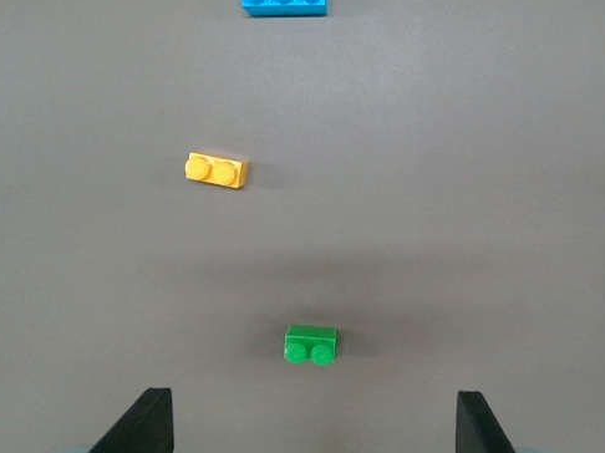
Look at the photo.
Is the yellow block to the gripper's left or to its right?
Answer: left
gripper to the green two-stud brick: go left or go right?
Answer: left
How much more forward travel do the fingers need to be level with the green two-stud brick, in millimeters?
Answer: 419 millimetres
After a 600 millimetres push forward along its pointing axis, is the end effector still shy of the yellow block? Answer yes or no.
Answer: no
